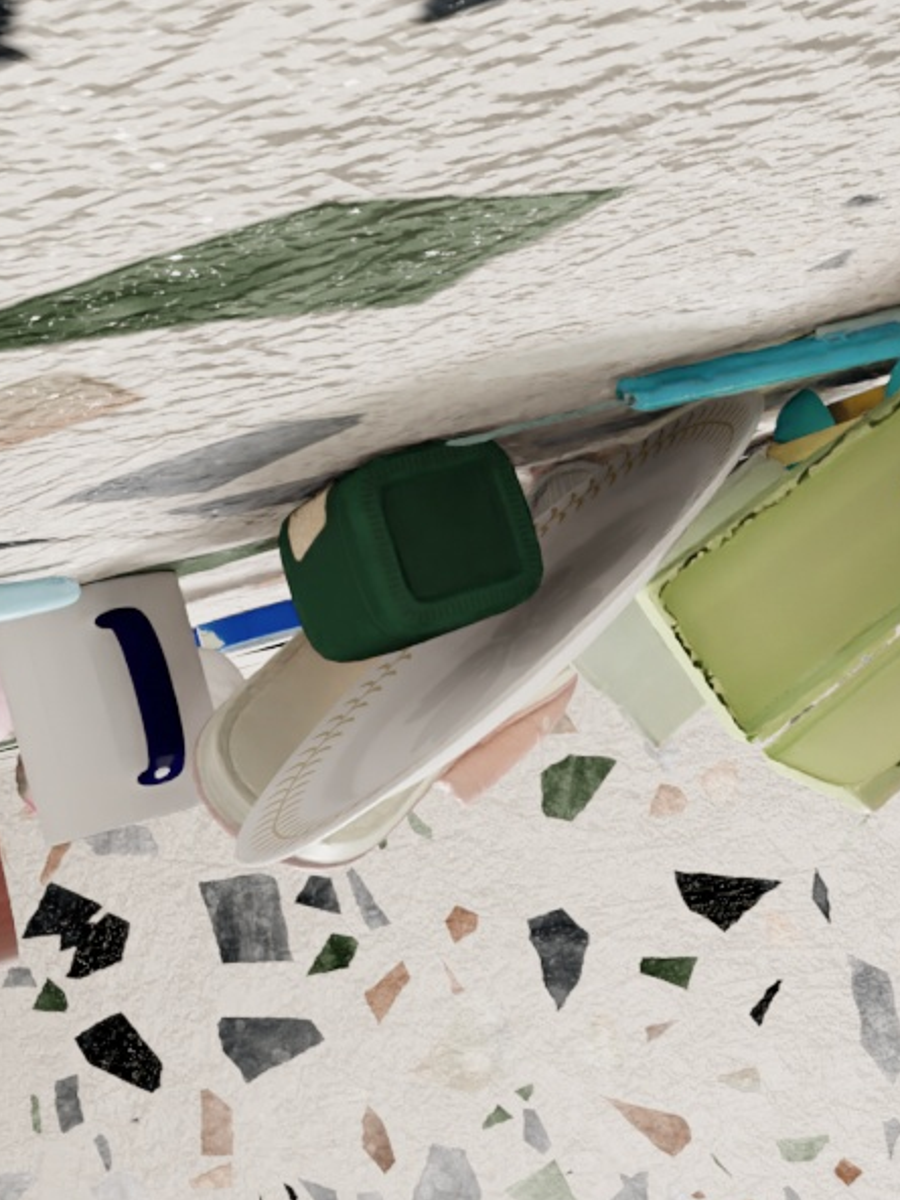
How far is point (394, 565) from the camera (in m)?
0.629
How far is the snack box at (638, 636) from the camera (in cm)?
75.5
